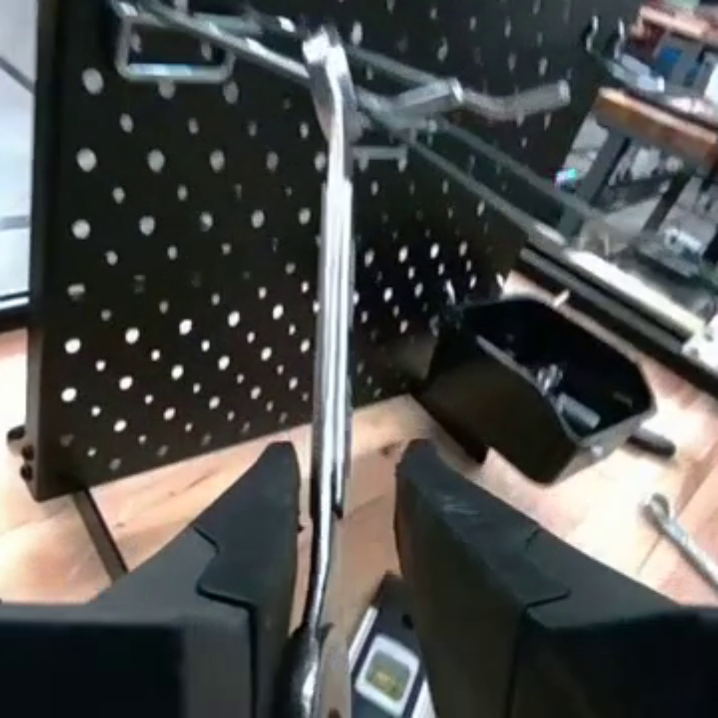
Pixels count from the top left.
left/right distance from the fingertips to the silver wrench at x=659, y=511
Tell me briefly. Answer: About 249 millimeters to the right, I think.
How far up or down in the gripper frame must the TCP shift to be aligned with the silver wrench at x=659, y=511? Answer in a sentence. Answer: Nudge it 198 millimeters down.
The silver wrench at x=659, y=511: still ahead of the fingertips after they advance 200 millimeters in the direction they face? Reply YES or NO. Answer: YES
